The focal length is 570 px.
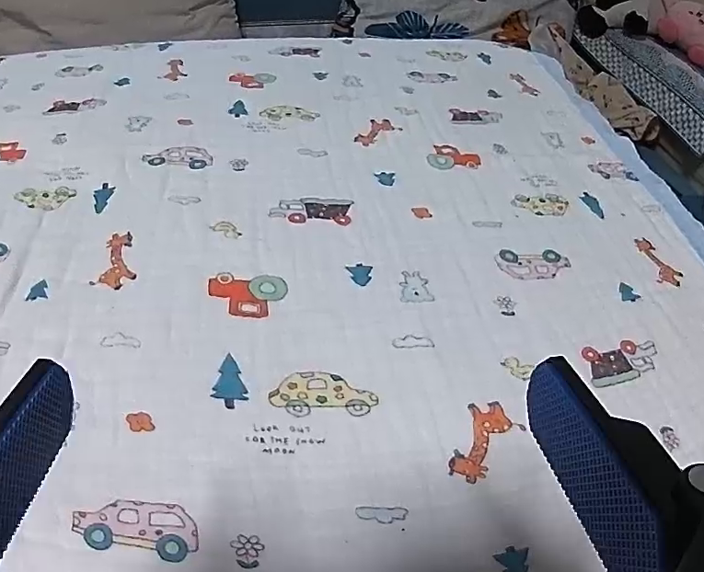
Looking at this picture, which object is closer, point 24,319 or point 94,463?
point 94,463

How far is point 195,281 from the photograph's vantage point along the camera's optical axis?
1.058ft

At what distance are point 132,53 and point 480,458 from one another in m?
0.54

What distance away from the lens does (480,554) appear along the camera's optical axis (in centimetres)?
22.4

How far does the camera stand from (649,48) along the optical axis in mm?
1137

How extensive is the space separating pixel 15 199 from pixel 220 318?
199 millimetres

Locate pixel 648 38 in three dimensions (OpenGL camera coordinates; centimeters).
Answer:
(74.5, 57.1, -115.6)

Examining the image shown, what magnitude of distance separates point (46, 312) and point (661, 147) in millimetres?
1245

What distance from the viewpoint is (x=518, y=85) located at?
575 mm

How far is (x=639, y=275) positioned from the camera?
0.36 meters

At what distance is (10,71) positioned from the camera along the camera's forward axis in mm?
509

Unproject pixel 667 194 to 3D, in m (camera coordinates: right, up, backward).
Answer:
(0.282, 0.071, -0.444)

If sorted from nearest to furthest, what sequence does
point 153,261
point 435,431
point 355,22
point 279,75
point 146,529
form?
point 146,529 < point 435,431 < point 153,261 < point 279,75 < point 355,22

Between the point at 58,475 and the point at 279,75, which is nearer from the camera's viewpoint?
the point at 58,475

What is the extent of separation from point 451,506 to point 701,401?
0.17 meters

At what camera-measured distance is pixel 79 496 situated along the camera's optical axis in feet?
0.72

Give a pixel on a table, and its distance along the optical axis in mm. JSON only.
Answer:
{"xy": [297, 223], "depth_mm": 370}

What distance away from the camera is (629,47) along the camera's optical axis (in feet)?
3.88
